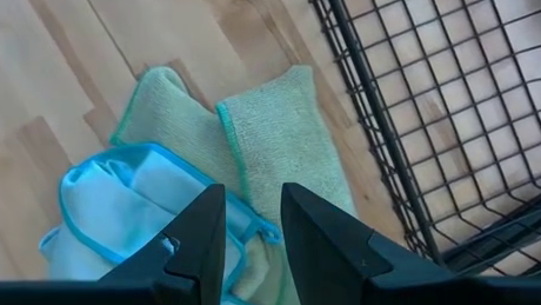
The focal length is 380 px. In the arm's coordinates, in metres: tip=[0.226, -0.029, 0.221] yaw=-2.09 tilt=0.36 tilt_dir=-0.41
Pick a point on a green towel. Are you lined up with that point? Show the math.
Green towel: pixel (260, 146)
Going straight down, the gripper lands at: (250, 164)
Gap right in the image ~ 0.007 m
Gap up in the image ~ 0.013 m
Image right, in the arm's axes = (cos(yaw), sin(yaw)) = (cos(-2.09), sin(-2.09)) = (-0.496, -0.868)
Image up, in the arm's axes = (-sin(yaw), cos(yaw)) = (0.868, -0.496)
Move = gap right * image right + gap up * image up = 0.007 * (-0.496, -0.868) + 0.013 * (0.868, -0.496) = (0.008, -0.013) m
Goal = tip + move = (0.226, -0.029) + (0.008, -0.013) = (0.234, -0.042) m
Distance to move = sqrt(0.008**2 + (-0.013)**2) = 0.015 m
Lined up (within 0.02 m)? 0.015 < 0.02, so yes
